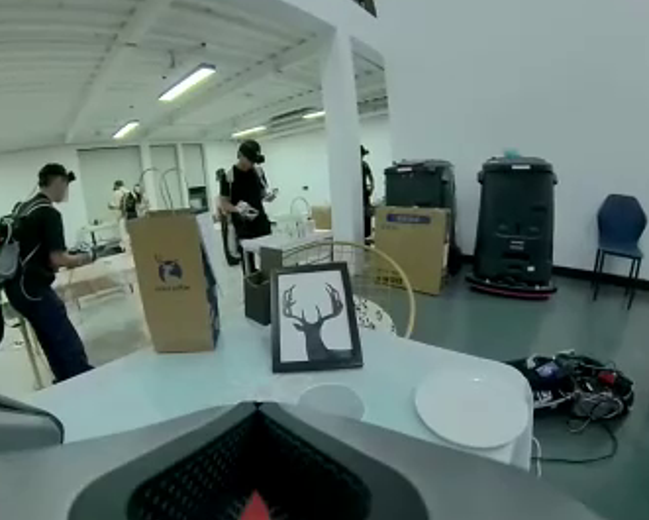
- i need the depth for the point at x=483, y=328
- around 181.1 cm
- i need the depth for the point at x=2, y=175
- around 316.6 cm
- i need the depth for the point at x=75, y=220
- around 401.1 cm
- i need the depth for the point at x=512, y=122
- around 238.9 cm
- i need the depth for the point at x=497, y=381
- around 40.8 cm
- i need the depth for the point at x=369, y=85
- around 412.6 cm
